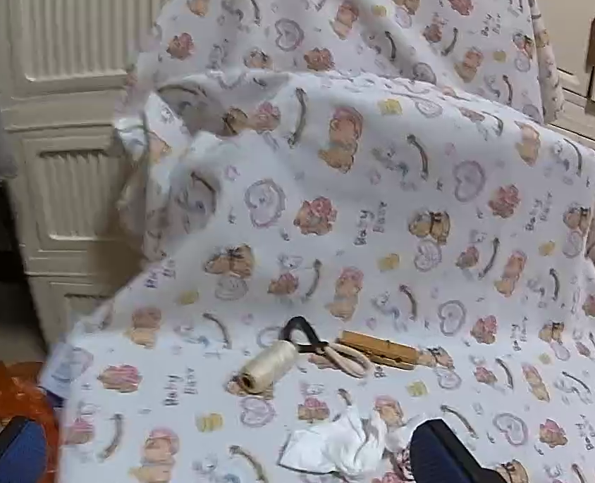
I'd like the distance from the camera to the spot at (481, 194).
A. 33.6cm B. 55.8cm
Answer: A
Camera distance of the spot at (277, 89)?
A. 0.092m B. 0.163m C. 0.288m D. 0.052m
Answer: C
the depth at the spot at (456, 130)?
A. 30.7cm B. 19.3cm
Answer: A
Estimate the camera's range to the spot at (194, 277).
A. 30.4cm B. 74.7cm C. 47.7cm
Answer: A
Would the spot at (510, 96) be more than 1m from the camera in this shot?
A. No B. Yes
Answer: A
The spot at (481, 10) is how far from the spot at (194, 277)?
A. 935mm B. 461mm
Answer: B
